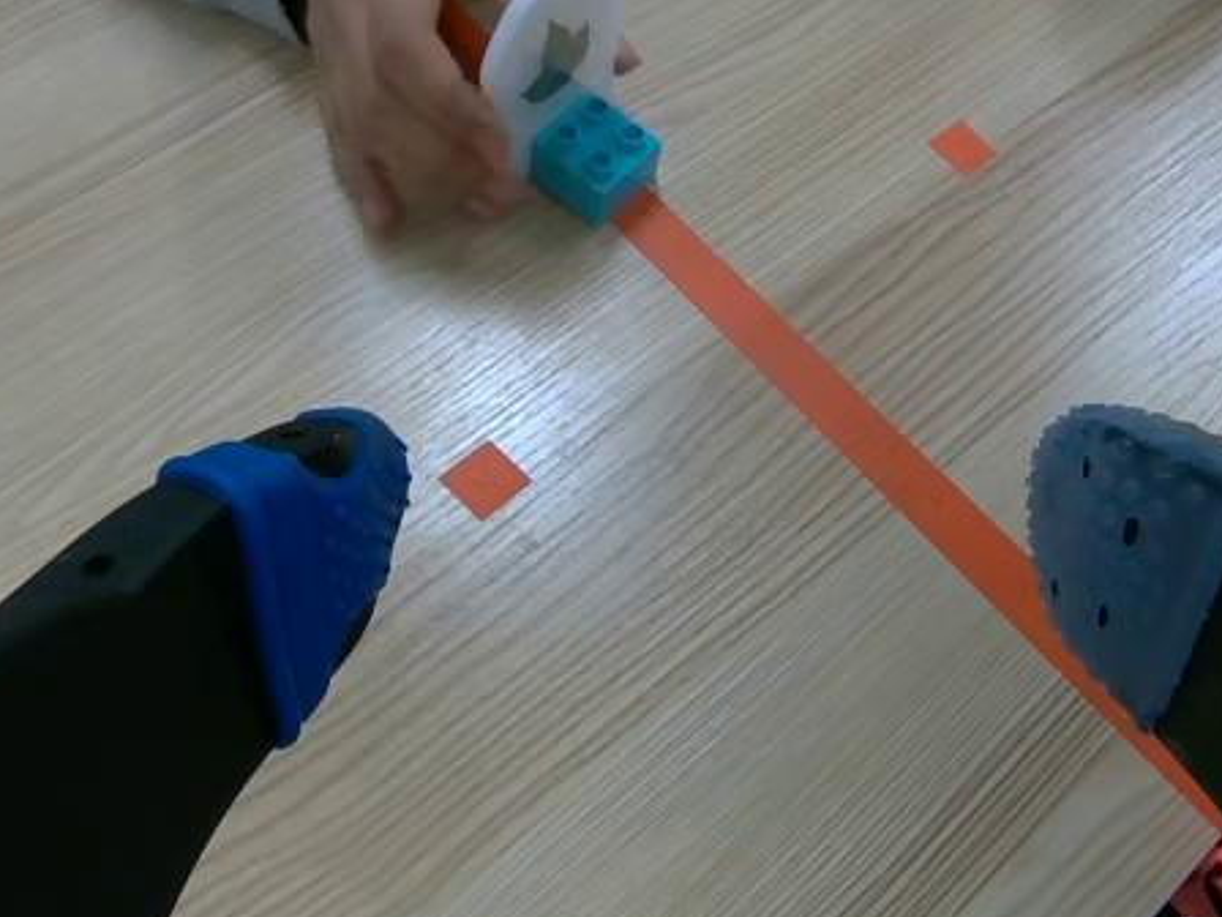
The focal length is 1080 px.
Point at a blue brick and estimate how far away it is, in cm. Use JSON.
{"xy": [598, 156], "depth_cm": 35.3}
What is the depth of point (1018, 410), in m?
0.342
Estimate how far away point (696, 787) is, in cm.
28.5
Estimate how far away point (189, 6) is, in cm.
40.4
